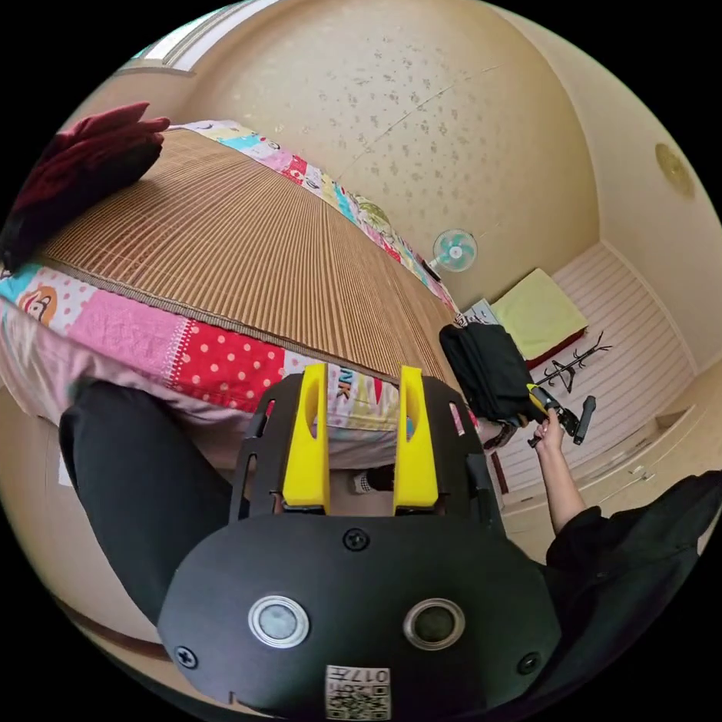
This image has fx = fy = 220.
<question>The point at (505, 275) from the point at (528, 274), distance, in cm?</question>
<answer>40.1 cm</answer>
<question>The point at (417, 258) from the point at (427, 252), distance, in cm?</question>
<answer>24.4 cm</answer>
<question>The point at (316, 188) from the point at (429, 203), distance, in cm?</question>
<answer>112.7 cm</answer>
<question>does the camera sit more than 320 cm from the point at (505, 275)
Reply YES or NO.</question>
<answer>NO</answer>
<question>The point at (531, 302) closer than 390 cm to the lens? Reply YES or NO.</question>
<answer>YES</answer>
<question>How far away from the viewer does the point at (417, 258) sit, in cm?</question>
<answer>178.3 cm</answer>
